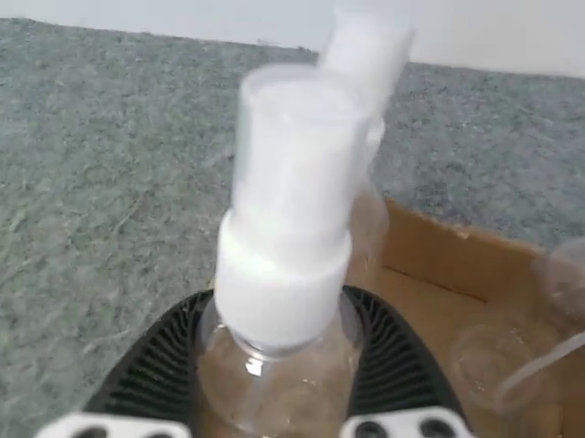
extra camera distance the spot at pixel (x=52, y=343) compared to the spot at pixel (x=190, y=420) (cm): 11.8
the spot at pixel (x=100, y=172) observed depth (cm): 26.2
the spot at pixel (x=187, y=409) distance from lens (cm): 8.6
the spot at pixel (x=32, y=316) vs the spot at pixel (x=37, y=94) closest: spot at pixel (x=32, y=316)
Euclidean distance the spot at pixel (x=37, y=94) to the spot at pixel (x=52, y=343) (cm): 20.1
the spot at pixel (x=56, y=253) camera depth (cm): 22.9
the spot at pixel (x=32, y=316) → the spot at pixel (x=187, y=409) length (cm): 16.7
